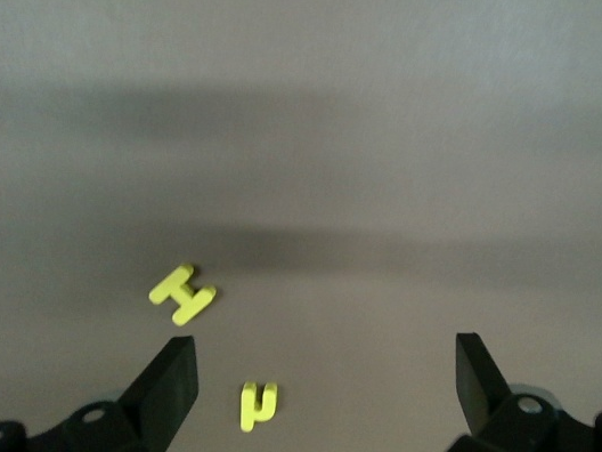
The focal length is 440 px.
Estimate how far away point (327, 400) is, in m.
0.307
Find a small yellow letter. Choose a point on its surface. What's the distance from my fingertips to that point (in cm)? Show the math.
Where the fingertips would meet: pixel (326, 340), depth: about 16.4 cm
Small yellow letter: pixel (255, 411), depth: about 29.8 cm
Forward = object depth - fingertip depth = 29.8 - 16.4 = 13.4 cm
Right of the fingertips: about -5.7 cm
Down from the fingertips: about 9.8 cm
Straight-line distance = sqrt(forward^2 + right^2 + down^2) = sqrt(13.4^2 + (-5.7)^2 + 9.8^2) = 17.6 cm
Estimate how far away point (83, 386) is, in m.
0.297
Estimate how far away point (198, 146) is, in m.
0.264
